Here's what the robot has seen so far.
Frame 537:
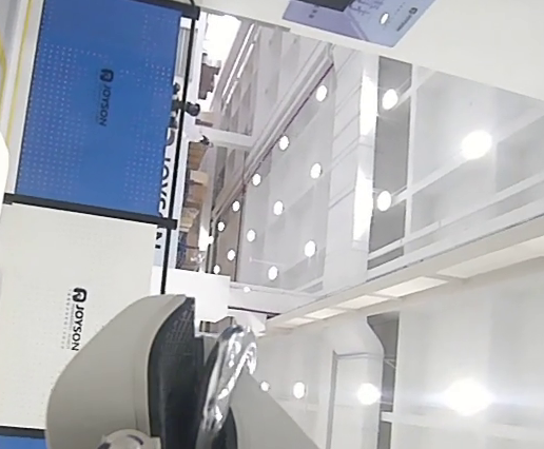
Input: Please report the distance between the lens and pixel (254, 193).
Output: around 37.8 feet
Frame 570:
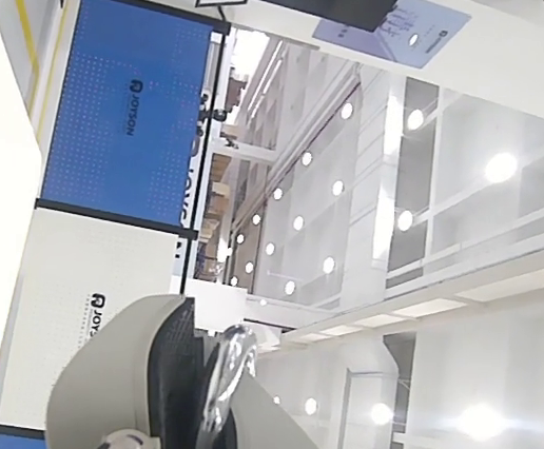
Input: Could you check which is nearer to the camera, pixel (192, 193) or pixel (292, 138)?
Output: pixel (192, 193)
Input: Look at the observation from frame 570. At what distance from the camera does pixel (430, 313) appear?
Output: around 29.2 feet
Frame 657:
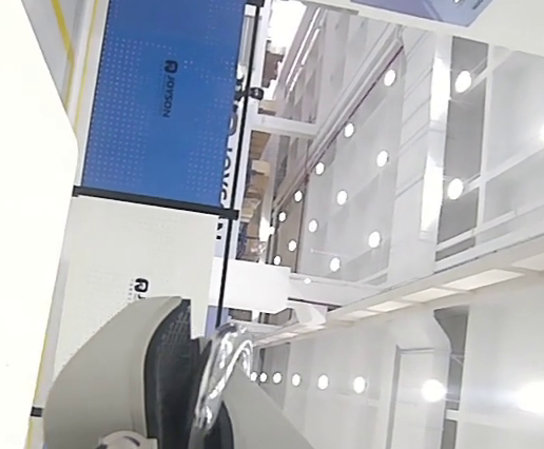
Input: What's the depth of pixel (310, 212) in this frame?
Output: around 37.3 feet
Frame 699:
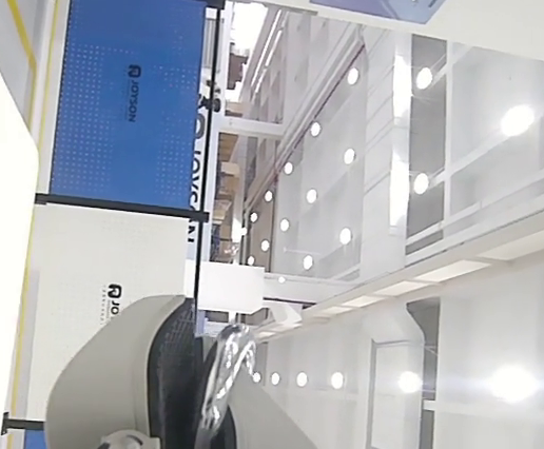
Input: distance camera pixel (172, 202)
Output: around 10.9 feet
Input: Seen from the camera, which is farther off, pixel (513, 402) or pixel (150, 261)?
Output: pixel (513, 402)
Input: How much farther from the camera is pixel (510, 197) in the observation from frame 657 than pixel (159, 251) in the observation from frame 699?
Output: 15.4 feet
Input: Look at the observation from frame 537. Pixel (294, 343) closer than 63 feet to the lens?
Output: yep
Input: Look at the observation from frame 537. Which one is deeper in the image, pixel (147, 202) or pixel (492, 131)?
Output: pixel (492, 131)
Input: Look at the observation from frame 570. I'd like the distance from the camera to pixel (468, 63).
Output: around 13.0 feet
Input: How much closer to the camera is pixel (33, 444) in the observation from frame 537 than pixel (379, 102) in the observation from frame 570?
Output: 24.3 feet
